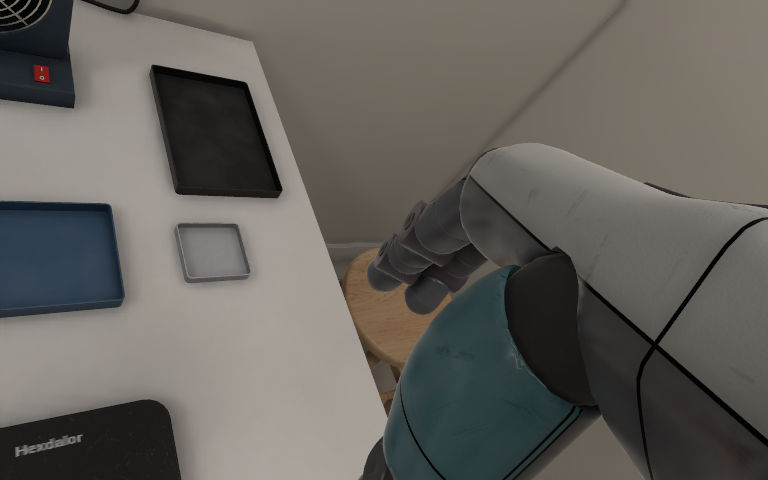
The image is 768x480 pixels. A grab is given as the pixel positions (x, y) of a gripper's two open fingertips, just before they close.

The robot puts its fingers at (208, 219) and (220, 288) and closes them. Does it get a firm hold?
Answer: Yes

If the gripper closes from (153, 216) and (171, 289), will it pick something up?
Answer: No

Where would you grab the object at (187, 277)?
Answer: [[169, 254], [251, 251]]

